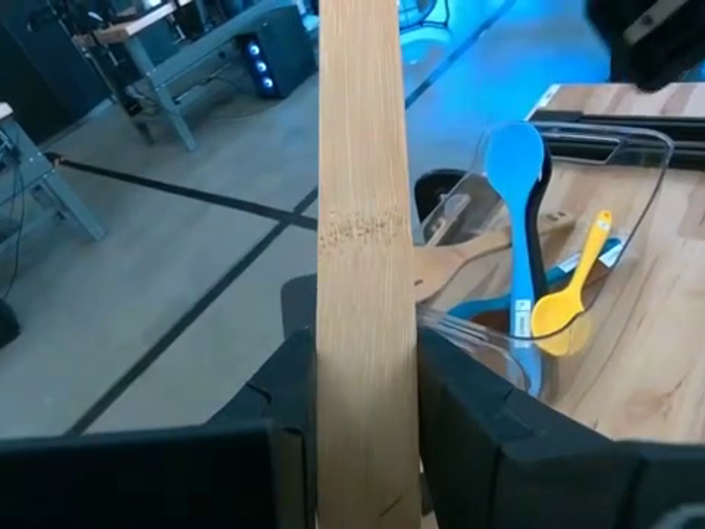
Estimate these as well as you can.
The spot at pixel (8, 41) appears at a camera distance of 12.8 feet.
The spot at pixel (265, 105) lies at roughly 11.5 feet from the camera.
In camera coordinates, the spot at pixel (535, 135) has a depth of 1.5 feet.
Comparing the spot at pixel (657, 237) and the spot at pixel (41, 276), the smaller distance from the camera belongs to the spot at pixel (657, 237).
